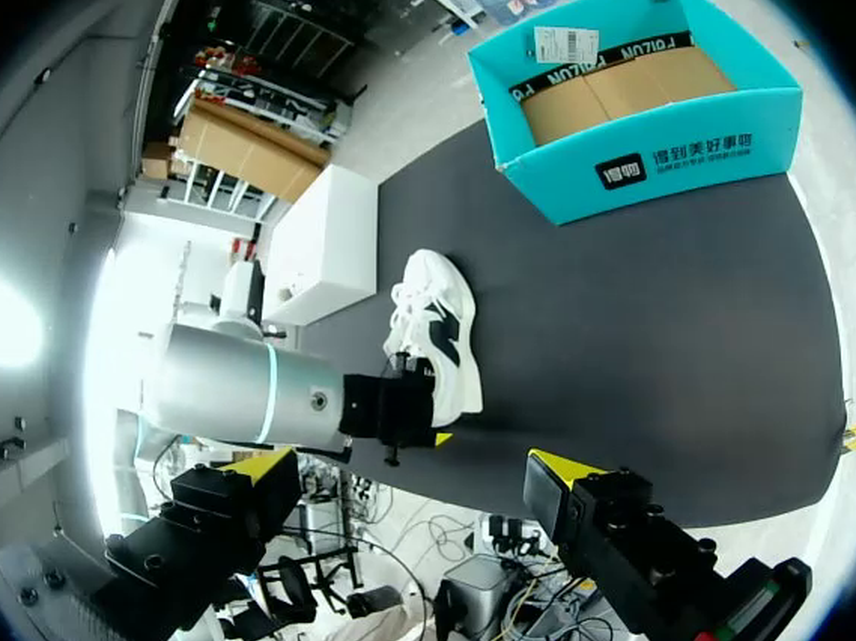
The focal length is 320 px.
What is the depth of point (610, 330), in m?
0.337
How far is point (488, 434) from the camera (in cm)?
45.0
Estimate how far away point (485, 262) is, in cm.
48.8
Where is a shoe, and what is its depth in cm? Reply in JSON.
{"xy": [435, 334], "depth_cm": 44.3}
